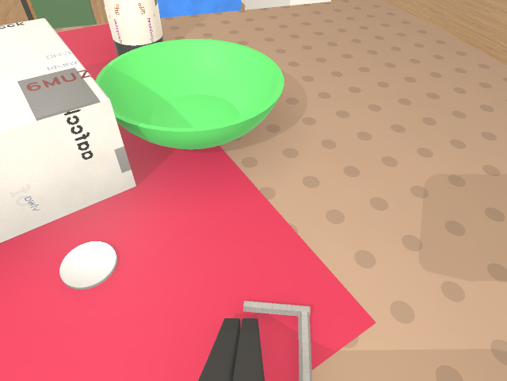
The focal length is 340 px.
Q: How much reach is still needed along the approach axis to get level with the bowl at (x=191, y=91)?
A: 13.4 cm
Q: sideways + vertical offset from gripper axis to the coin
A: left by 7.3 cm, up by 2.0 cm
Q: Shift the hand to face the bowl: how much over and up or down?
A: left by 4.8 cm, up by 12.3 cm
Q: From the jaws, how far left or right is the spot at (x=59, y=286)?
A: left by 8.4 cm
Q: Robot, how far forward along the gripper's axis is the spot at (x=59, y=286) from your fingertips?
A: 1.2 cm
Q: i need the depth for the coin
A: 16.0 cm
